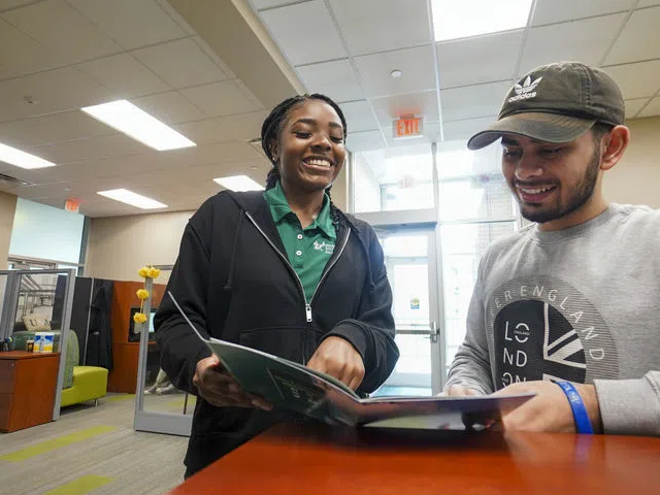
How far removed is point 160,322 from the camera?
34.7 inches

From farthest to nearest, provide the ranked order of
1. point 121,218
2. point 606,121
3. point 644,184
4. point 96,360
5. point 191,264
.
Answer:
1. point 121,218
2. point 96,360
3. point 644,184
4. point 191,264
5. point 606,121

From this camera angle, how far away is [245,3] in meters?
2.66

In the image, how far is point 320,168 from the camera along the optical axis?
1043 mm

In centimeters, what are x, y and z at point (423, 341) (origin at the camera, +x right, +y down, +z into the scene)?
(106, 107, 449)

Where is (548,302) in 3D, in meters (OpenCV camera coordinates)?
(0.45, 0.11, 0.80)

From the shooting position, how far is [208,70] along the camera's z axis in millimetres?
3432

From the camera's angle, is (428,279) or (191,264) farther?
(428,279)

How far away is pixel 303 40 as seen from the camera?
3.02 meters

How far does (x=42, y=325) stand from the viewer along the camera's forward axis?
5072mm

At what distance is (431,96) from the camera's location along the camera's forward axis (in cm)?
372

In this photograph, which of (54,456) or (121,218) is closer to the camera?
(54,456)

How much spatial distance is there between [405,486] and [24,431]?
4.87m

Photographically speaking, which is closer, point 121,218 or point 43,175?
point 43,175

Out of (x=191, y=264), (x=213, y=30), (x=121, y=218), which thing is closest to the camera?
(x=191, y=264)

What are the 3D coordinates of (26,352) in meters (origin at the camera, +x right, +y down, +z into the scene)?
(-3.16, 1.09, 4.30)

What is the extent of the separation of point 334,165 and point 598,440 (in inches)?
32.9

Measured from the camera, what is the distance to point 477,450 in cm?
42

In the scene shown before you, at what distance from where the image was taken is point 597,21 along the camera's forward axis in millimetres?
2682

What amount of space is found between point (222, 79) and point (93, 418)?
3799 mm

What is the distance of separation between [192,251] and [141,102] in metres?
3.69

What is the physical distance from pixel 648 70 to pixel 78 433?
19.5ft

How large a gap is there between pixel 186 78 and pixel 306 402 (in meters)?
3.71
